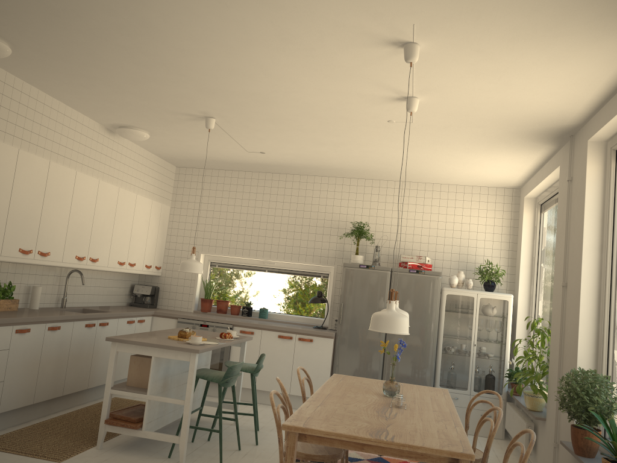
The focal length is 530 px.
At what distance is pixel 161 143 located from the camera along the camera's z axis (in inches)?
244

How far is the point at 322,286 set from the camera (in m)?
7.06

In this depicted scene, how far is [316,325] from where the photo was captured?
22.4 feet

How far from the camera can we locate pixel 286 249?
703 cm

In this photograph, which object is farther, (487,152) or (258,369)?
(487,152)

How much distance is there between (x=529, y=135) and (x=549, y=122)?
0.35 meters

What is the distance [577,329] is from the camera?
3.92 metres

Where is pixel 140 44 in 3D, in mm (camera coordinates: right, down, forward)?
(-1115, -1217, 3549)

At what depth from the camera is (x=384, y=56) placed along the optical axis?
11.0ft

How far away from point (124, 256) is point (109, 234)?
435mm

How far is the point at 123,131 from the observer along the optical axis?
5.62m

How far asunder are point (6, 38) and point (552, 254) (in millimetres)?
5185

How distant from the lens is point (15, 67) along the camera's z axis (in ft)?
13.9

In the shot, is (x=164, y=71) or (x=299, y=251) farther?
(x=299, y=251)

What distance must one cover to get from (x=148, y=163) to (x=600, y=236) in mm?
5085

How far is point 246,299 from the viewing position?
723cm

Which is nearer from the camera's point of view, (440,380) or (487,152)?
(487,152)

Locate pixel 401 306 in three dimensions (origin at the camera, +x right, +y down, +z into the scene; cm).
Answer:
(107, 91, 615)

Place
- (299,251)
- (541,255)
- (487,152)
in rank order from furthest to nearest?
1. (299,251)
2. (541,255)
3. (487,152)

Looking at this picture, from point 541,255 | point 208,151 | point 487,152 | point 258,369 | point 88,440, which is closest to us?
point 88,440

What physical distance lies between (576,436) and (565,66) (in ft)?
7.67

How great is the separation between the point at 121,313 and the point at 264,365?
1.74 meters

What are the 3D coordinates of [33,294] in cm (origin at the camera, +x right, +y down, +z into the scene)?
(-268, 65, 520)
